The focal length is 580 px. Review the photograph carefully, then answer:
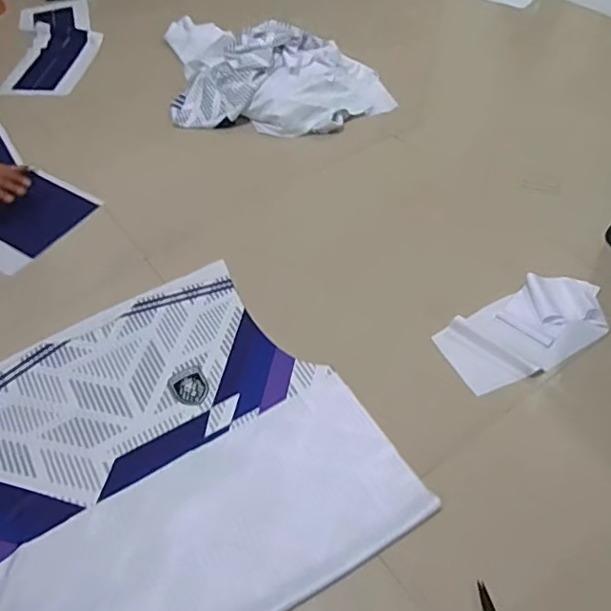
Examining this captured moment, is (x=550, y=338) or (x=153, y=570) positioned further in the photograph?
(x=550, y=338)

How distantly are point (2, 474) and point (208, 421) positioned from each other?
291mm

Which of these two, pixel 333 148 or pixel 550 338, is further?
pixel 333 148

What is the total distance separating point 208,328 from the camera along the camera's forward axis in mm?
938

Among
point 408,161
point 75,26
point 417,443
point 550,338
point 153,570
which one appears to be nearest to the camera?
point 153,570

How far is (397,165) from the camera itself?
114.7 centimetres

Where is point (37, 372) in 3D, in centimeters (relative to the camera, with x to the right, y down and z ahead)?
(-42.6, 10.7, 88.8)

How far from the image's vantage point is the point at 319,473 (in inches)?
30.71

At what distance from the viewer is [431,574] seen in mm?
704

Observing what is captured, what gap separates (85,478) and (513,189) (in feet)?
2.922

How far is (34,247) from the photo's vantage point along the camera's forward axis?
1.093 m

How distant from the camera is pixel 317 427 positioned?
32.46 inches

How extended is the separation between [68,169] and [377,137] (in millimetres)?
655

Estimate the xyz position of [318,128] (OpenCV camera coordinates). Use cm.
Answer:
(2.3, -38.3, 125.5)

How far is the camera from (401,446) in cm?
81.9

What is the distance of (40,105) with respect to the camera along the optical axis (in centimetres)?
137.3

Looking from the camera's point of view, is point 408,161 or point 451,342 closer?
point 451,342

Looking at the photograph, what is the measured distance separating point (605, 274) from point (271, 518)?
680 millimetres

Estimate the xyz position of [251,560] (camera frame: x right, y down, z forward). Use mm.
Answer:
(-69, 315, 708)

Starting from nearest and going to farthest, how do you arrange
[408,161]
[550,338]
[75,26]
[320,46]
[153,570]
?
1. [153,570]
2. [550,338]
3. [408,161]
4. [320,46]
5. [75,26]

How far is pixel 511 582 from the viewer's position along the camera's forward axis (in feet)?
2.591

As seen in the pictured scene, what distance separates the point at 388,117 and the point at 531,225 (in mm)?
417

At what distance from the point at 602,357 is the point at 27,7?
181.3 centimetres
